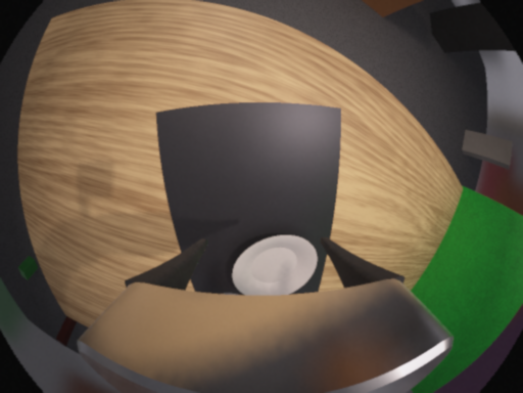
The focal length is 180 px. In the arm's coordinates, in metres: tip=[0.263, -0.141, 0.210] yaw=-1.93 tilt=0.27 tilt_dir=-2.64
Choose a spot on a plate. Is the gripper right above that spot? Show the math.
Plate: pixel (275, 266)
Where the gripper would land: (247, 199)
Error right in the picture ≈ 0.042 m
Error up in the picture ≈ -0.135 m
Picture right, in the arm's axes = (cos(yaw), sin(yaw)) = (cos(-1.93), sin(-1.93)) = (-0.352, -0.936)
Picture up, in the arm's axes = (-sin(yaw), cos(yaw)) = (0.936, -0.352)
Move = error right × picture right + error up × picture up = 0.042 × (-0.352, -0.936) + (-0.135) × (0.936, -0.352) = (-0.141, 0.008) m
New position = tip + move = (0.263, -0.141) + (-0.141, 0.008) = (0.122, -0.133) m
Distance to move = √((-0.141)² + 0.008²) = 0.141 m
Lined up (within 0.02 m)? 0.141 ≥ 0.02, so no
